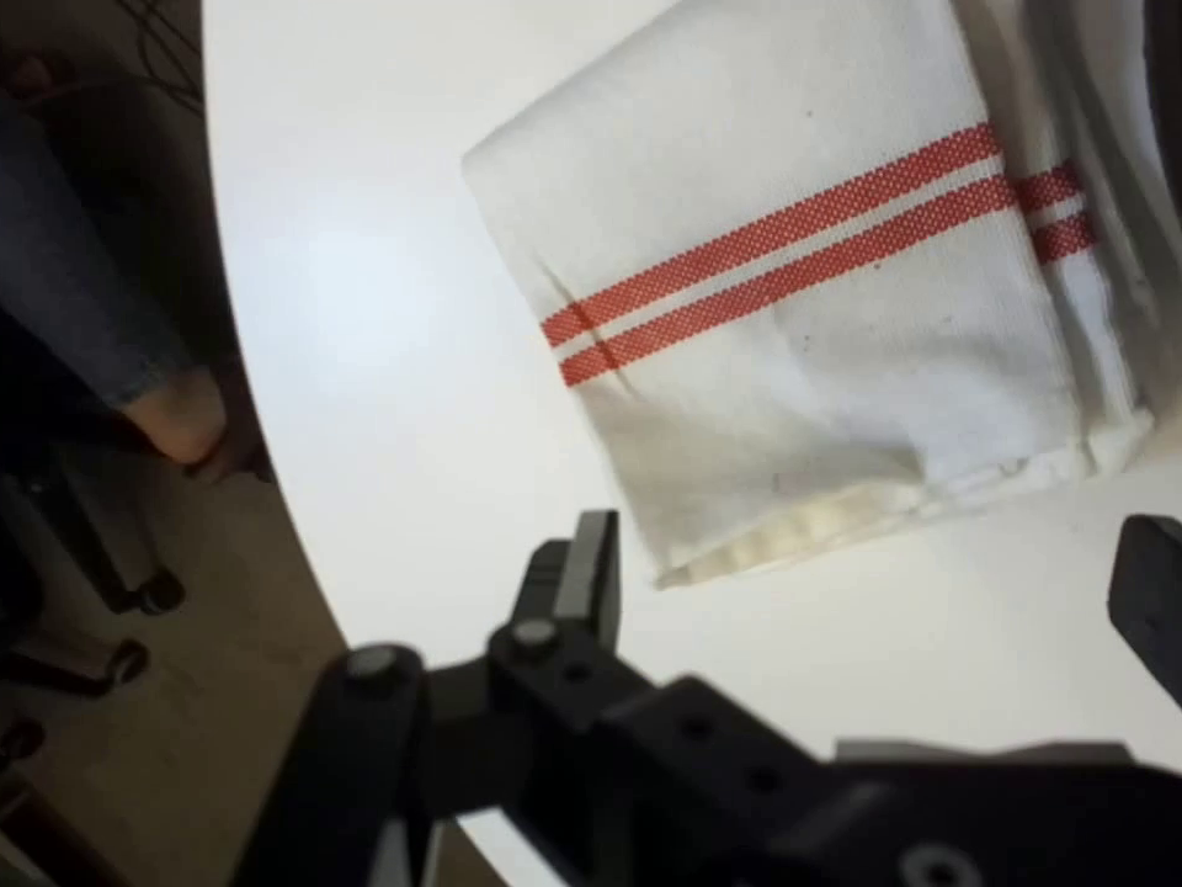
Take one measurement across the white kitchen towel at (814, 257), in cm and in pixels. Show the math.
Physical size ≈ 16.0 cm
Endpoints: (545, 332), (1079, 185)
Size in the image = √((1079 − 545)² + (332 − 185)²) = 554 px
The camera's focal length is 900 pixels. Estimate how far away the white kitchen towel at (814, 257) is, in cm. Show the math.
Distance from the camera = focal length × physical size / size in the image = 900 × 16.0 / 554 = 26.0 cm
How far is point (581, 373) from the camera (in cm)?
29.2
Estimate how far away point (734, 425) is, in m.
0.280
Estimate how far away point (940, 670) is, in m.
0.330
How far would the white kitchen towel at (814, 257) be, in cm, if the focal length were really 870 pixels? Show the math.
Distance from the camera = focal length × physical size / size in the image = 870 × 16.0 / 554 = 25.1 cm
